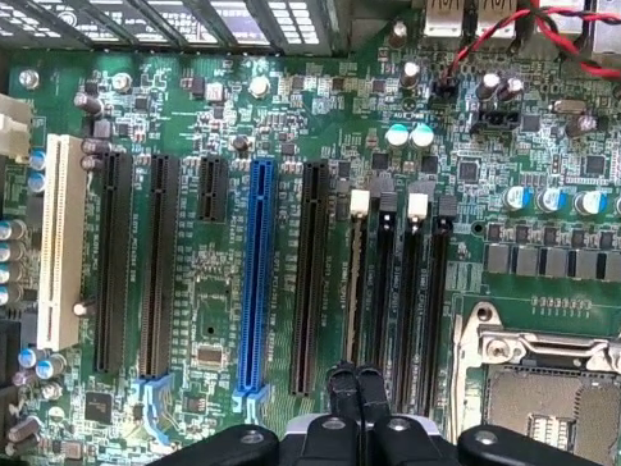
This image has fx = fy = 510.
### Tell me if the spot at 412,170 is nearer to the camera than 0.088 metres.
Nope.

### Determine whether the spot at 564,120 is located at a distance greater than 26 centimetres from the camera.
Nope.

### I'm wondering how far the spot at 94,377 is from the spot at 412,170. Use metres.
approx 0.158 metres

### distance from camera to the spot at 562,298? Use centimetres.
It's 18.8 centimetres away.

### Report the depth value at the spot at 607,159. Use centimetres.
18.6 centimetres.

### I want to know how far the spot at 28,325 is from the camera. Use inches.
I'd say 8.3 inches.

